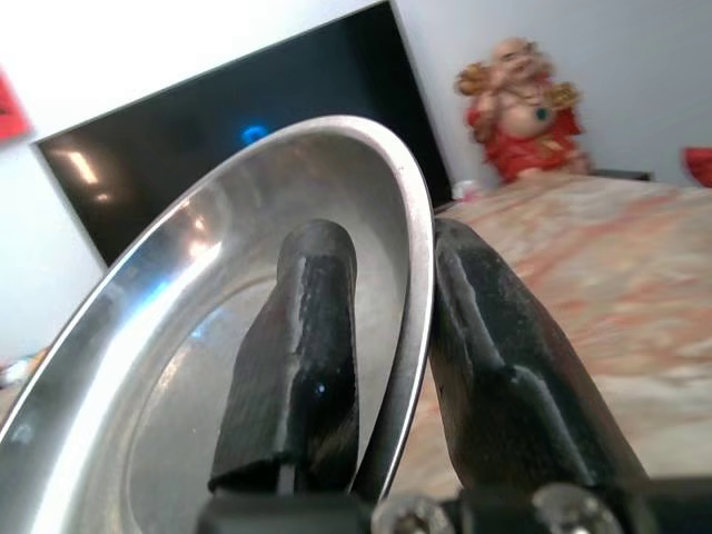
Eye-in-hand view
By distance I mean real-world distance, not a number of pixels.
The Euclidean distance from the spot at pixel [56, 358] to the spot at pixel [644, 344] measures 16 inches.
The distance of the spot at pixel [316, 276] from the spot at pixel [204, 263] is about 6 inches.
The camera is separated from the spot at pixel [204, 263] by 8 inches.
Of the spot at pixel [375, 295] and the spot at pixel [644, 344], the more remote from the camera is the spot at pixel [644, 344].
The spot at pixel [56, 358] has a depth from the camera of 8 inches.
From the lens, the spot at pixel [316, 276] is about 3 inches away.
